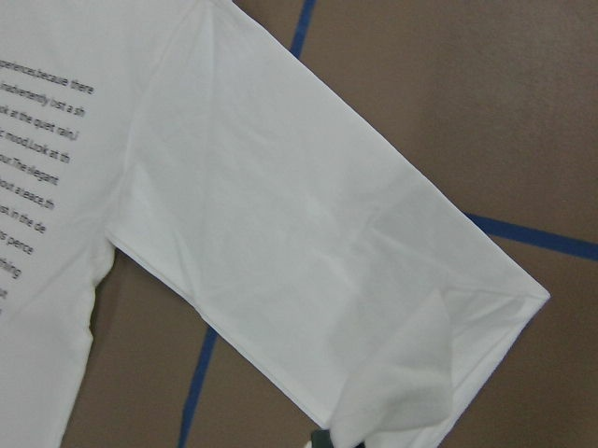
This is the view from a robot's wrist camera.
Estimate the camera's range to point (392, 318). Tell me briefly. Around 0.289 m.
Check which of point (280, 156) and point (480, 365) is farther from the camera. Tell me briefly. Point (280, 156) is the farther one.
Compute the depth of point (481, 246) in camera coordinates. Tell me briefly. 0.277 m.
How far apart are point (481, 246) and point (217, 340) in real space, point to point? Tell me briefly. About 0.202 m, straight-line.
